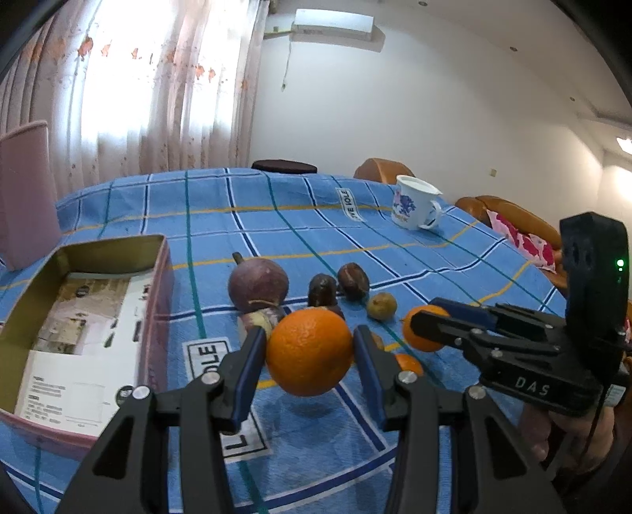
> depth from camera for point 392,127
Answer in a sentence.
From the lens, point 392,127 is about 210.9 centimetres away.
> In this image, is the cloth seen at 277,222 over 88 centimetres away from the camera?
no
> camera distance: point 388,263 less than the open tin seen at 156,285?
no
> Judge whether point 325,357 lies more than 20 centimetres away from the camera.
no
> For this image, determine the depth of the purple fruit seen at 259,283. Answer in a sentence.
The distance from the camera to the purple fruit seen at 259,283 is 17.8 centimetres.
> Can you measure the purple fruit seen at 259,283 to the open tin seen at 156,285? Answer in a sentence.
The segment joining the purple fruit seen at 259,283 and the open tin seen at 156,285 has a length of 8.0 centimetres.
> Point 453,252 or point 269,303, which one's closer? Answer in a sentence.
Of point 269,303 and point 453,252, nearest the camera position is point 269,303.
